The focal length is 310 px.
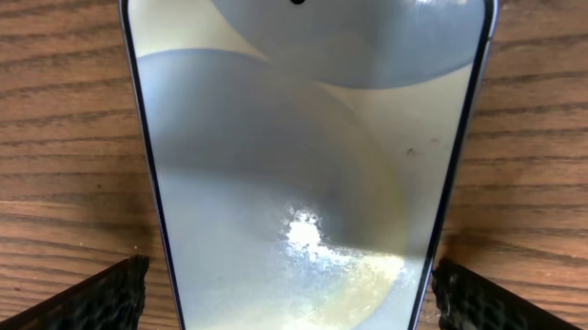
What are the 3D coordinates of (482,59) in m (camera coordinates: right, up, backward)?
(0.043, 0.024, -0.069)

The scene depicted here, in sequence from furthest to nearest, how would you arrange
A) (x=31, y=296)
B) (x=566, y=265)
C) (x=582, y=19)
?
(x=31, y=296) > (x=566, y=265) > (x=582, y=19)

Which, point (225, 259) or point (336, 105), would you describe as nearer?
point (336, 105)

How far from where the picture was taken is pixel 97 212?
97 mm

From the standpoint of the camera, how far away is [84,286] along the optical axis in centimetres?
7.1

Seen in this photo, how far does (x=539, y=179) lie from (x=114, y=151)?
115 millimetres

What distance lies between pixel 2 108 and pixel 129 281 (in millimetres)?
60

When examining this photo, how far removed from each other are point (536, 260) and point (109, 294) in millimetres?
119

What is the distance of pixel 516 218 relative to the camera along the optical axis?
0.279ft

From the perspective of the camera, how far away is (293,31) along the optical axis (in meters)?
0.070

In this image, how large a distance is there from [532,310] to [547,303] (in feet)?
0.143

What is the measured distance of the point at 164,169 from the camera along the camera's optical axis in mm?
87

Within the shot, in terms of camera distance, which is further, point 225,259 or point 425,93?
point 225,259

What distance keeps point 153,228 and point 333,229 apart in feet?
0.185

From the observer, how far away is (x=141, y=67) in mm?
76

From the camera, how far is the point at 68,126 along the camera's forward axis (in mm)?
86

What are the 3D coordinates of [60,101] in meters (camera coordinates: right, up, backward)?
(-0.063, 0.017, -0.083)

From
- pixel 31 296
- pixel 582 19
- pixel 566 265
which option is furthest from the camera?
pixel 31 296

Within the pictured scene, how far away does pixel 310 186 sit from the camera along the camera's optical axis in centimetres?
8.5

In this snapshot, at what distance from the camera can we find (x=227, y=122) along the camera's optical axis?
0.080 metres

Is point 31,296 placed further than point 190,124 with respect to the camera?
Yes

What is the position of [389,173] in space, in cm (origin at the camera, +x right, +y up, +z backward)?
(2.5, -0.2, -8.2)

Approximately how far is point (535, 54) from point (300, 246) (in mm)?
76
